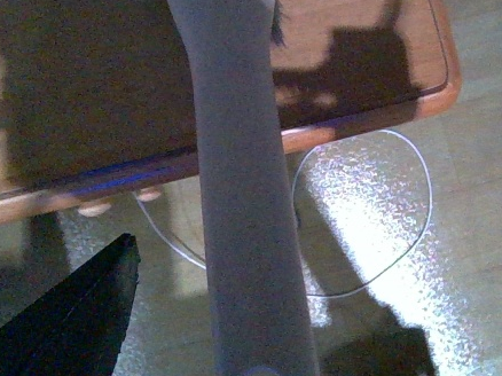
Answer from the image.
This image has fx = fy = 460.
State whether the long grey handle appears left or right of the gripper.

left

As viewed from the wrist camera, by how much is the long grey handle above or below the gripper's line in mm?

5 down

